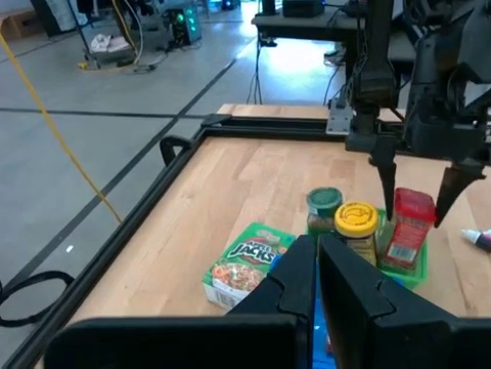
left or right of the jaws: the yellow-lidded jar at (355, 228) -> right
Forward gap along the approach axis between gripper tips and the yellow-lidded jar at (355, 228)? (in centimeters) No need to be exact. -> approx. 23 centimetres
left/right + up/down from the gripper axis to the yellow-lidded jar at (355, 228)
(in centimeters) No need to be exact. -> 7 centimetres to the right, 11 centimetres down
